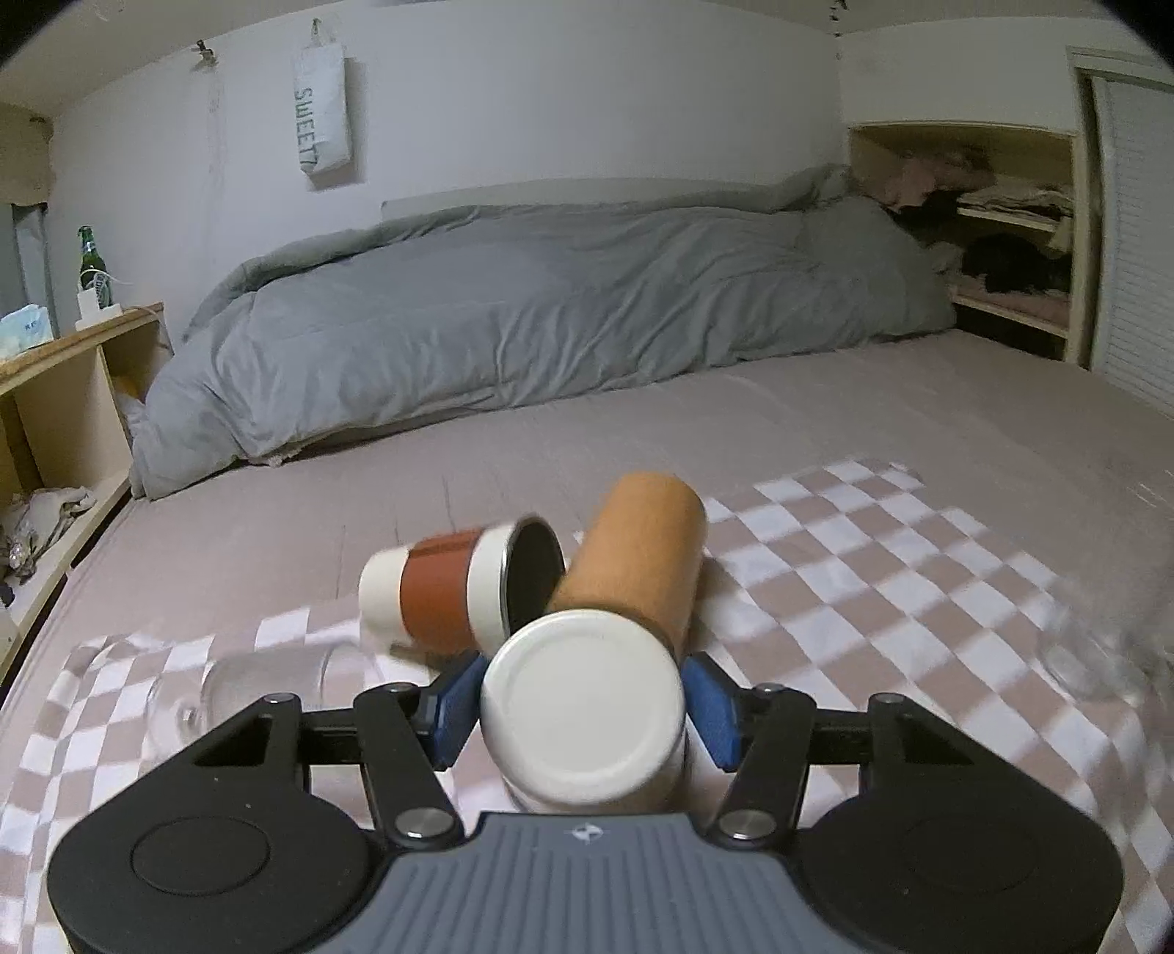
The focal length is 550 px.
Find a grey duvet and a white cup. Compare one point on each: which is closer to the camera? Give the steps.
Grey duvet: at (422, 319), depth ≈ 82.4 cm
White cup: at (580, 697), depth ≈ 13.3 cm
Compare the depths: 13.3 < 82.4
Closer: white cup
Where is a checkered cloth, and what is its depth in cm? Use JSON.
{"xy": [841, 588], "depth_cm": 32.4}
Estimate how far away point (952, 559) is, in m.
0.33
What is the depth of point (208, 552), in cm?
53.9
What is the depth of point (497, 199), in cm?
106.1
